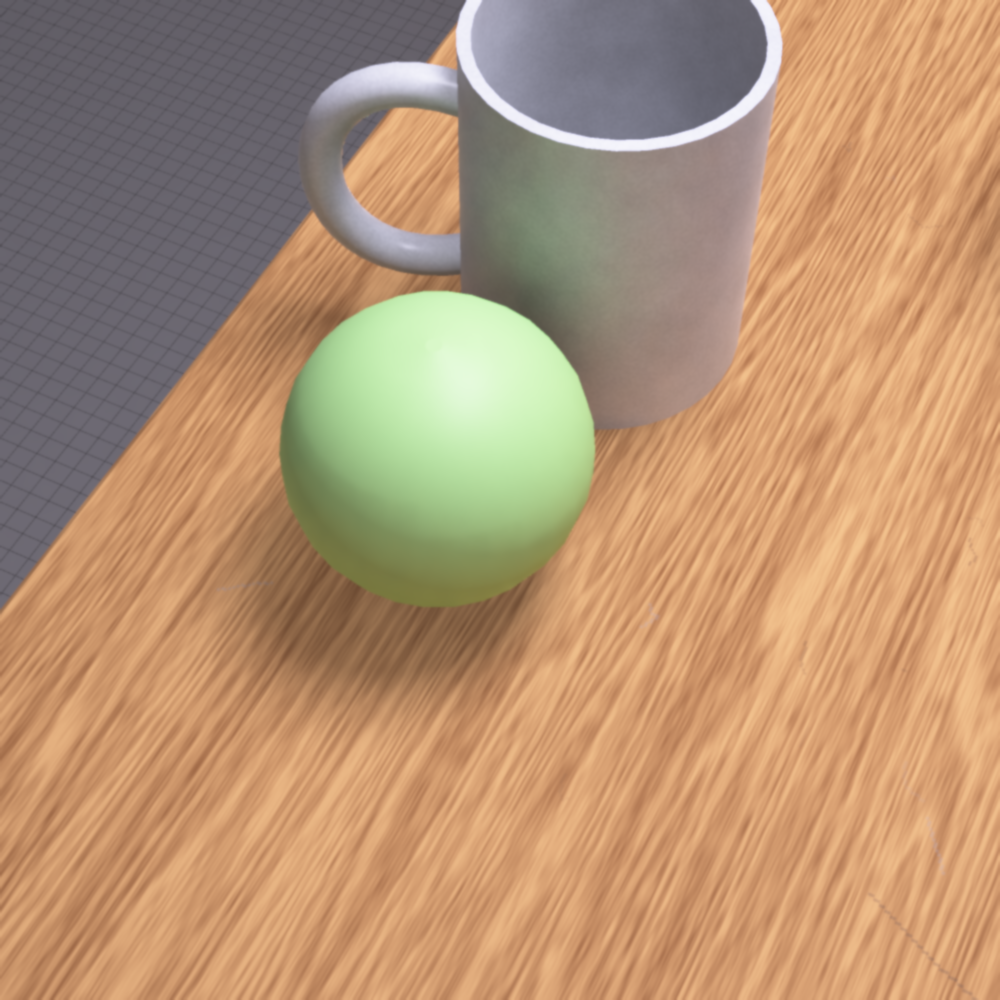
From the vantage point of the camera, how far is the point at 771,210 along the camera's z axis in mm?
509

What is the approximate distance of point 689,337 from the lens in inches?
17.60

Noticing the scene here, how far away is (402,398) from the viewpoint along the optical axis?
0.387 meters

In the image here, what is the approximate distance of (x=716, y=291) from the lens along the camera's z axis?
1.447 ft

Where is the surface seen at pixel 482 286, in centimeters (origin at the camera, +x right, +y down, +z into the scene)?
(-0.4, -4.9, 44.9)

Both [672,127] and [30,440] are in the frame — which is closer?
[672,127]

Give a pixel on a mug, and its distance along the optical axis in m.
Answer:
(582, 207), 0.408 m

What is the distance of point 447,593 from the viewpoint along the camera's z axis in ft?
1.327

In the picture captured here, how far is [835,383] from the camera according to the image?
474 mm

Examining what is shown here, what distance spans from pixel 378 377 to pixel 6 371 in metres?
1.276

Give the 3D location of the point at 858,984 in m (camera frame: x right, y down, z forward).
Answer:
(0.070, 0.095, 0.383)

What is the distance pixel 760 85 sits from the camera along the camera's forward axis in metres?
0.405

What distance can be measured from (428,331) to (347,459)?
0.031m

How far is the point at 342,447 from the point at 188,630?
0.068 m

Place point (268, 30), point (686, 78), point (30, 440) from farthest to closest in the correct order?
point (268, 30) > point (30, 440) > point (686, 78)

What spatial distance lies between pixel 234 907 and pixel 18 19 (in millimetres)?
1623

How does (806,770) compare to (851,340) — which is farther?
(851,340)

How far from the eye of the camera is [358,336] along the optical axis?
39.9 cm
